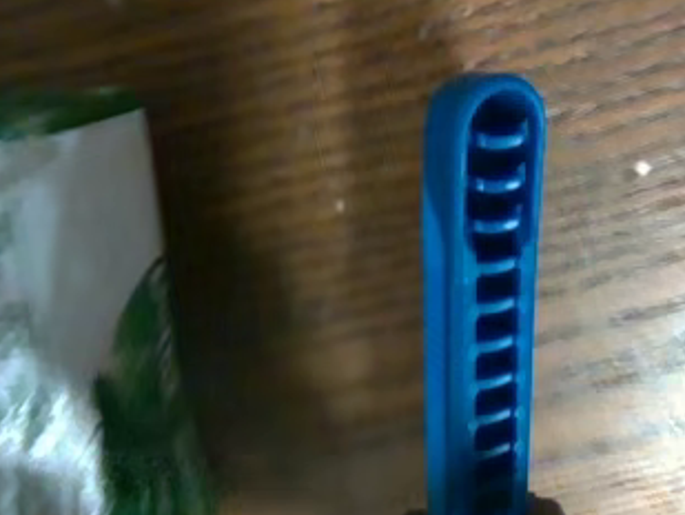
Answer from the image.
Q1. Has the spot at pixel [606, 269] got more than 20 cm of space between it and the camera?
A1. No

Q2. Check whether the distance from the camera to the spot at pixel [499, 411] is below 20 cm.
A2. Yes

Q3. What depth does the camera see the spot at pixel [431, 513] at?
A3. Approximately 8.4 cm

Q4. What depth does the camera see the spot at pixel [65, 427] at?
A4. Approximately 7.1 cm

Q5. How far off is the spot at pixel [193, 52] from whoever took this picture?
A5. Approximately 8.5 cm

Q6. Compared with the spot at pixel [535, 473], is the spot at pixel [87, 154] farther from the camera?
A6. No

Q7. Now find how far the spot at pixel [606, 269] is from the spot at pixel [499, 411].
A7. Approximately 2.5 cm

